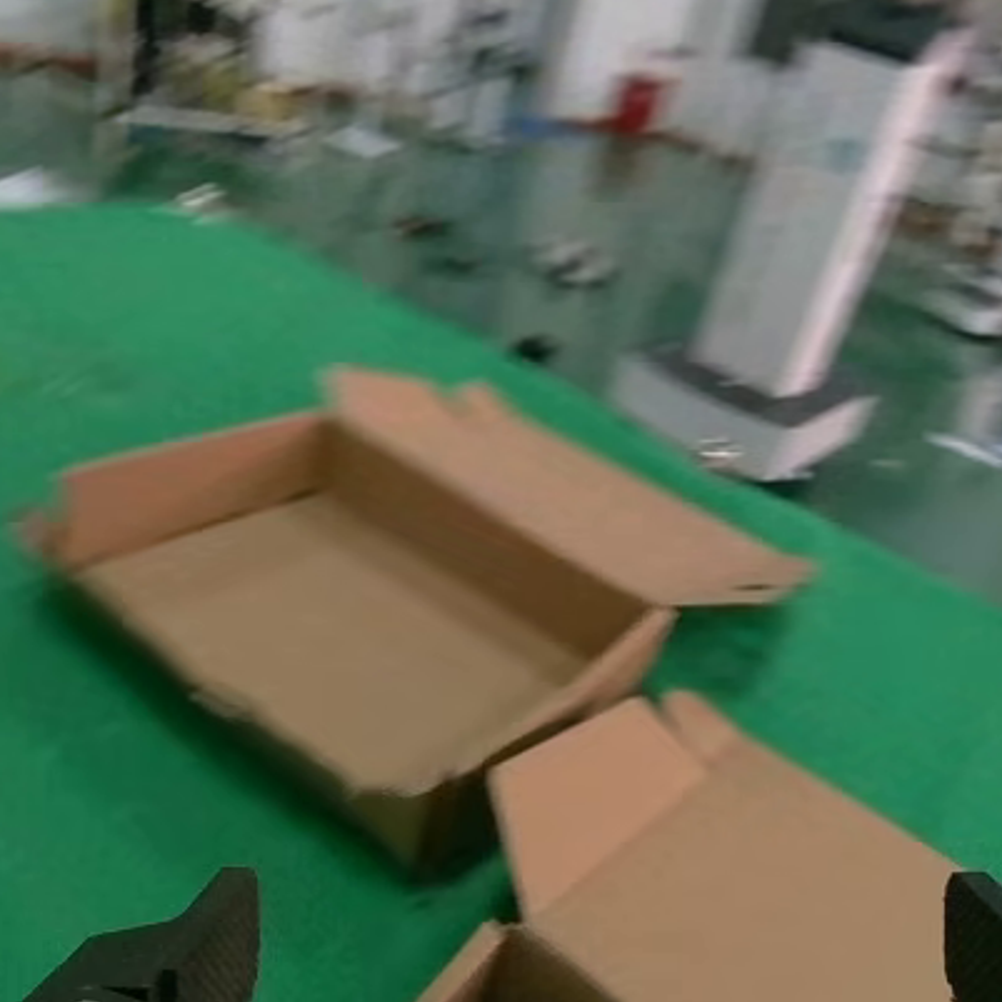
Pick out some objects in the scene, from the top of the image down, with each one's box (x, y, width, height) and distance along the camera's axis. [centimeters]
- red bucket: [610, 72, 60, 65], 623.3 cm
- white robot base: [612, 347, 265, 135], 252.5 cm
- open cardboard box: [27, 370, 780, 497], 54.8 cm

